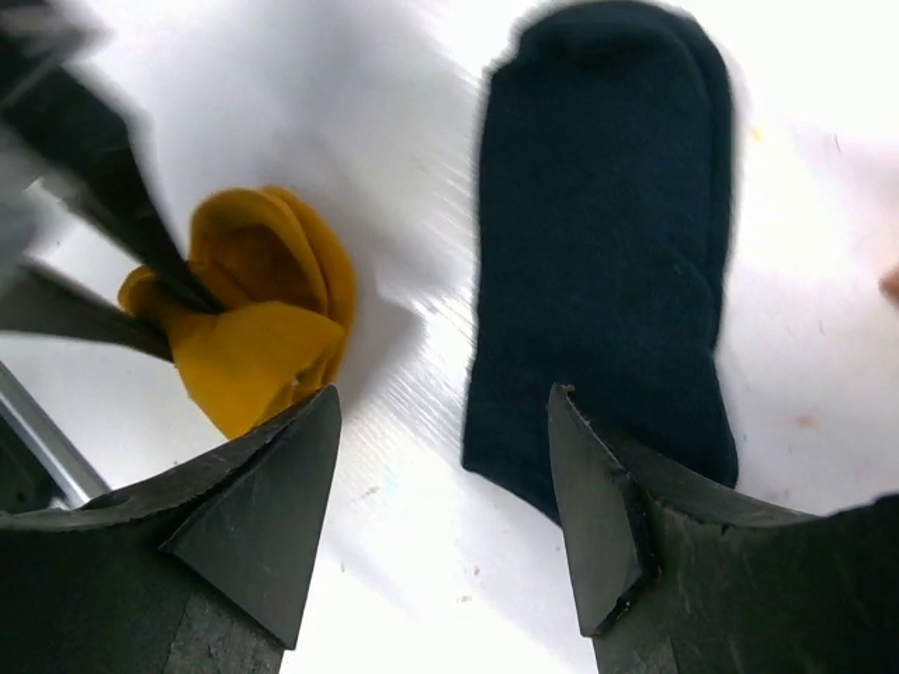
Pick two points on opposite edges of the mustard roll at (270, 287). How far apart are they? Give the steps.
Actual size ≈ 7.8 cm
Edges: (173, 361), (337, 238)
Size in pixels = √((337 − 173)² + (361 − 238)²) = 205 px
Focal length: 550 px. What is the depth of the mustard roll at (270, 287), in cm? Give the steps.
Depth = focal length × actual size / size in pixels = 550 × 7.8 / 205 = 20.9 cm
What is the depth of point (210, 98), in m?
0.254
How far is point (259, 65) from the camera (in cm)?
24.2
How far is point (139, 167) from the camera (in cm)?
14.6
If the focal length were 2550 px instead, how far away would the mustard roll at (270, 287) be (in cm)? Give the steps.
Depth = focal length × actual size / size in pixels = 2550 × 7.8 / 205 = 97.0 cm
